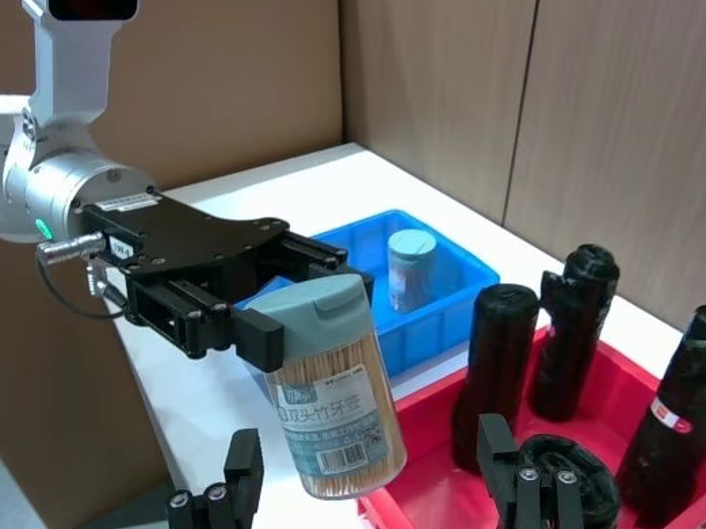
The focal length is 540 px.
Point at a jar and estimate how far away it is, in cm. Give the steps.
Pixel: (331, 394)
Edge pixels: (273, 403), (383, 376)
Size in pixels = √((383 − 273)² + (403 − 376)²) = 113 px
True size ≈ 4.5 cm
Distance = focal length × true size ÷ size in pixels = 540 × 4.5 ÷ 113 = 21.5 cm
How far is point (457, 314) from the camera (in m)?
0.52
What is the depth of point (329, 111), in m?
0.95
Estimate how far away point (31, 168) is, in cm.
29.6
